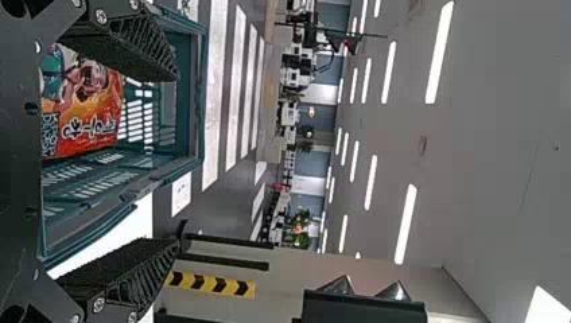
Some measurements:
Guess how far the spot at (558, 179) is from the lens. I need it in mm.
The spot at (558, 179) sits about 1850 millimetres away.
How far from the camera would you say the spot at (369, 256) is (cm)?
587 centimetres or so.
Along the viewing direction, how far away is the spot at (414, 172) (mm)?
4219 millimetres, roughly.
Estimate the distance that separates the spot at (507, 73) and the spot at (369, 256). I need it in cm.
About 434 centimetres, straight-line.
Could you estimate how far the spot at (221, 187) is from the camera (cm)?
405 centimetres, roughly.
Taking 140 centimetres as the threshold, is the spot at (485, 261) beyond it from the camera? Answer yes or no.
Yes
